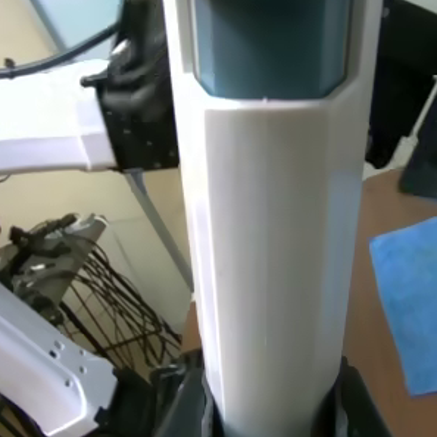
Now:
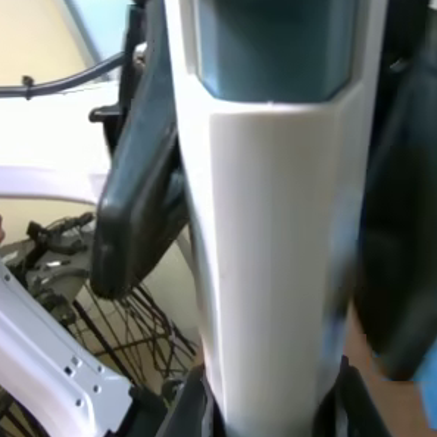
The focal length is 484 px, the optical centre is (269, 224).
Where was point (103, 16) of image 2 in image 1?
[69, 14]
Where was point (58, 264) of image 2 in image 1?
[42, 267]
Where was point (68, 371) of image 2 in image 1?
[53, 354]
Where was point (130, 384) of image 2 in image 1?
[111, 369]
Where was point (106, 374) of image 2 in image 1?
[88, 356]
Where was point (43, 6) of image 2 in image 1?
[10, 9]
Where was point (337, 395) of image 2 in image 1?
on the gripper
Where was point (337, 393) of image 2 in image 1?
on the gripper
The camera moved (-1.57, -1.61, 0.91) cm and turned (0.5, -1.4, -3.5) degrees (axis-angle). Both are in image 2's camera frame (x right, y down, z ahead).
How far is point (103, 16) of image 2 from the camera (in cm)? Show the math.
Match in image 1: (69, 14)
Lens distortion: small
Without the rotation = (69, 14) rotated by (-0.5, 1.4, 3.5) degrees = (96, 10)
Parallax in x = 96 - 103 = -7 px, too small to triangulate
Depth: about 133.7 cm
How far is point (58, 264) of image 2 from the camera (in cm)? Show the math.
Match in image 1: (42, 267)
Lens distortion: small
Without the rotation = (42, 267) rotated by (-0.5, 1.4, 3.5) degrees = (54, 257)
Parallax in y = 257 - 264 = -7 px, too small to triangulate
Depth: about 132.0 cm
